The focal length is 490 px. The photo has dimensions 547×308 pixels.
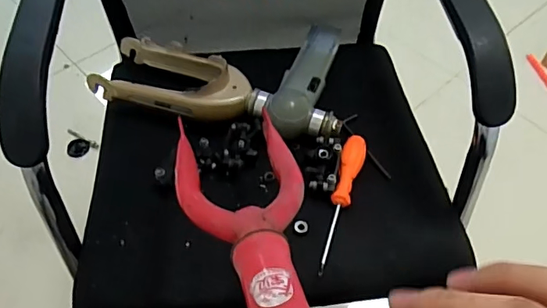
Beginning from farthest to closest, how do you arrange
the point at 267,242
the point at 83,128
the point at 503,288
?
the point at 83,128 → the point at 267,242 → the point at 503,288

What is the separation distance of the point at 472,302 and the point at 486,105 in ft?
1.278

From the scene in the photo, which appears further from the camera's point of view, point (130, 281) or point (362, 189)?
point (362, 189)

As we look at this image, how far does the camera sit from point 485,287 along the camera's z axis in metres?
0.189

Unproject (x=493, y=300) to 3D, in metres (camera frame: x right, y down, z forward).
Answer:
(0.079, 0.052, 0.174)

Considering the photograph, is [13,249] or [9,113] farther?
[13,249]

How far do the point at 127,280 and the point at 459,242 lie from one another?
0.404 meters

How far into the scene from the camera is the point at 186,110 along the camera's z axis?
0.690 m

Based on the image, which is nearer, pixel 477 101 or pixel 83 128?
pixel 477 101

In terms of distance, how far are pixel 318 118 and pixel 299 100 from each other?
0.131 ft

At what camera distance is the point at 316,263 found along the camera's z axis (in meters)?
0.572

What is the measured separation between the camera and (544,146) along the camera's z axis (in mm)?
1175

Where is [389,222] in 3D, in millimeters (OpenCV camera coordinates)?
(148, 87, 620)

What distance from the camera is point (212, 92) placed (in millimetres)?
677

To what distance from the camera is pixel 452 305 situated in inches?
7.13

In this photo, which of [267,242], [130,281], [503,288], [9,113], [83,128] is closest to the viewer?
[503,288]

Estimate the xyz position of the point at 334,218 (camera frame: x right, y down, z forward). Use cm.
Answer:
(7.5, 8.0, 60.3)

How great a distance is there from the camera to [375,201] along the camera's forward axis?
633mm

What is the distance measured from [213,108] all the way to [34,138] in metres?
0.246

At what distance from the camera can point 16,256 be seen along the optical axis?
1.077 meters

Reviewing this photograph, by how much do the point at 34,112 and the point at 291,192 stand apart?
0.899ft

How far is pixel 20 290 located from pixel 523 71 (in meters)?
1.417

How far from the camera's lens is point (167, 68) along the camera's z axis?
0.778m
